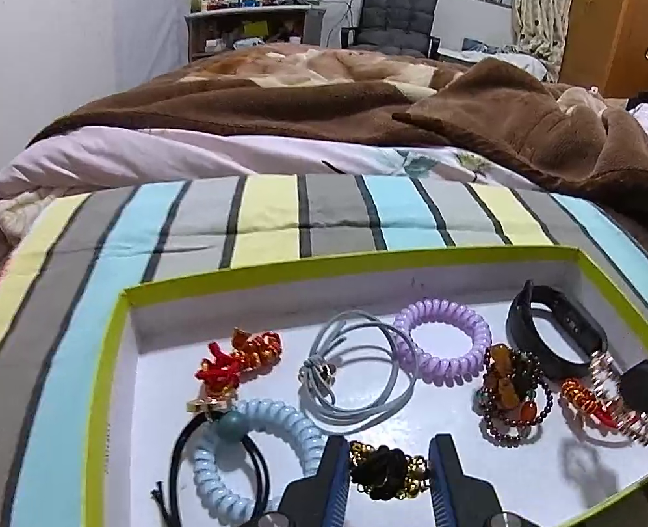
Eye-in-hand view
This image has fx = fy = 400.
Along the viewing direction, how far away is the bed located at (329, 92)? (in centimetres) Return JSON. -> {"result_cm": 67.6}
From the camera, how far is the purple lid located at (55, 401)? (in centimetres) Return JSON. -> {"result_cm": null}
